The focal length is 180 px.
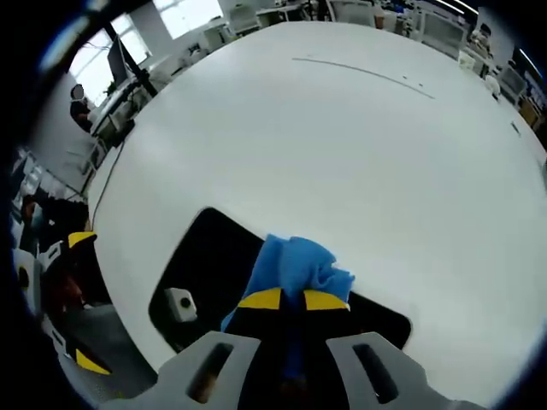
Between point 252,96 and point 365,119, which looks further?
point 252,96

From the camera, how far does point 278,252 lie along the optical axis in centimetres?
12.0

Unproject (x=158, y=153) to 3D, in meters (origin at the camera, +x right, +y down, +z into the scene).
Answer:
(-0.216, -0.095, 0.251)

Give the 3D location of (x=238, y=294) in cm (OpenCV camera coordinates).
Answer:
(-3.7, 7.4, 13.7)

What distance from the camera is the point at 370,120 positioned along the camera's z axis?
0.619 feet

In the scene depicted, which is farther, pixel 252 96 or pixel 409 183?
pixel 252 96

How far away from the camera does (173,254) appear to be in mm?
163

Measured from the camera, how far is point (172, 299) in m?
0.144

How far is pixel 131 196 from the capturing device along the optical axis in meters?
0.228

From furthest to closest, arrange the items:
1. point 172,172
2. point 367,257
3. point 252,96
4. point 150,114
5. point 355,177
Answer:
point 150,114
point 252,96
point 172,172
point 355,177
point 367,257

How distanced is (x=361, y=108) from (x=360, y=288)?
21.6 cm

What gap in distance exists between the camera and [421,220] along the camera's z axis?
0.438 ft

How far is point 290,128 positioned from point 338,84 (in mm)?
134

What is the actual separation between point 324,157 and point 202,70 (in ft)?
1.713

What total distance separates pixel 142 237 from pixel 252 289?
0.608ft

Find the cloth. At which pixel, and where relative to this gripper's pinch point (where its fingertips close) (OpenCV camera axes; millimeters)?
(295, 266), offset (-3, -18, -18)

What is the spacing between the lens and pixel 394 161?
162 millimetres

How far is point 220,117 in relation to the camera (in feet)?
0.804
